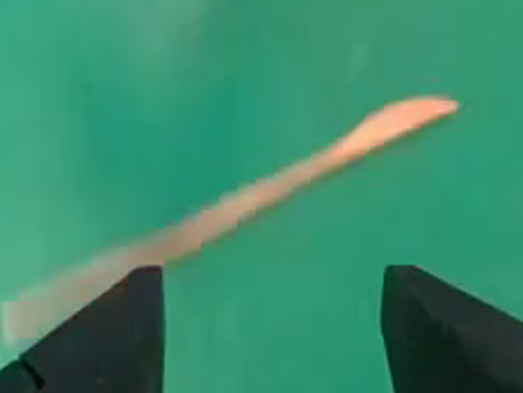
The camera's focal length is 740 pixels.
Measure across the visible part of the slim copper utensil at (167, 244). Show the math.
Actual size ≈ 22.2 cm
Endpoints: (3, 329), (447, 100)
Apparent size = √((447 − 3)² + (329 − 100)²) = 500 px
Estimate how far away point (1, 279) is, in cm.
29.1
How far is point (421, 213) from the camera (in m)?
0.320
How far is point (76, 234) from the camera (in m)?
0.303
